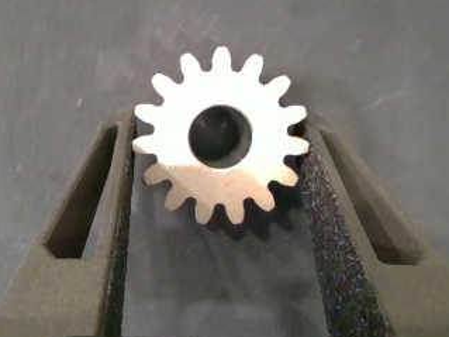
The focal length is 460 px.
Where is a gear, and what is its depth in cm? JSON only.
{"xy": [218, 178], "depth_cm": 11.0}
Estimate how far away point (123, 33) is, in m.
0.139
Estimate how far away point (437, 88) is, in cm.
14.1
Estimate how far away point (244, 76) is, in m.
0.113
